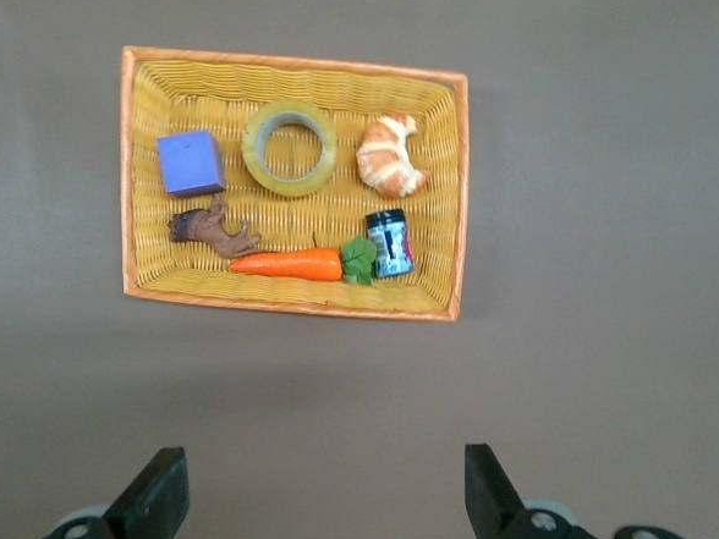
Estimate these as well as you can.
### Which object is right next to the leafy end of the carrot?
the small blue container with a dark lid

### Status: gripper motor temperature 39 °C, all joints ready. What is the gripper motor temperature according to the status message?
The gripper motor temperature is 39 °C.

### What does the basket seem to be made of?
It seems to be made of woven wicker or a similar material.

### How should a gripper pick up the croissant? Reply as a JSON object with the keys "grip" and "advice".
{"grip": "gentle", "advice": "Close the fingers around the thick middle and avoid squeezing hard, in case it is soft."}

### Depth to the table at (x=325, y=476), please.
61.7 cm.

